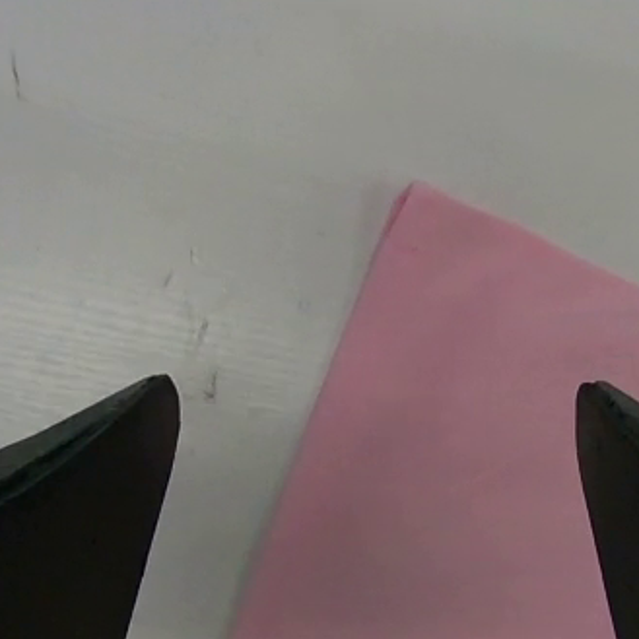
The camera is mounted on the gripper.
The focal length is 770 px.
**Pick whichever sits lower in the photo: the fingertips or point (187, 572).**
Point (187, 572) is lower in the photo.

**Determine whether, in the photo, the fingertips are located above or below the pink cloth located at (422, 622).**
In the photo, the fingertips are above the pink cloth located at (422, 622).

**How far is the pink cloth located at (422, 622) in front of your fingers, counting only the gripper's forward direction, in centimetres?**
Estimated 0.7 cm.

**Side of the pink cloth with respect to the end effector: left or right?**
From what I can see, right.

